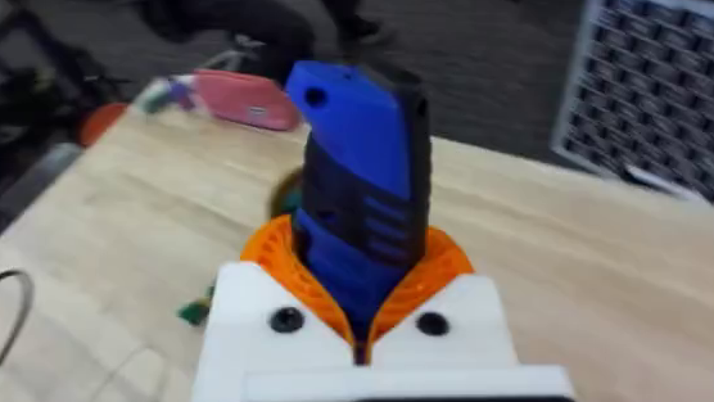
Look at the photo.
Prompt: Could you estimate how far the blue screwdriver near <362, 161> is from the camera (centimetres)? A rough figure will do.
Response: 16 centimetres

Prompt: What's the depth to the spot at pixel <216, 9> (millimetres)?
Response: 1597 millimetres

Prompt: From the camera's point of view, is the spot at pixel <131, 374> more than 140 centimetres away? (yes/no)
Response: no

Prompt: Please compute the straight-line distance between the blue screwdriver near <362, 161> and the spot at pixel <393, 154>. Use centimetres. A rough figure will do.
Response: 1 centimetre

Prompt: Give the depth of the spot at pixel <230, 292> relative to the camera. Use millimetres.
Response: 151 millimetres

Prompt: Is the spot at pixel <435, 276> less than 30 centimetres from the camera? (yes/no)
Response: yes

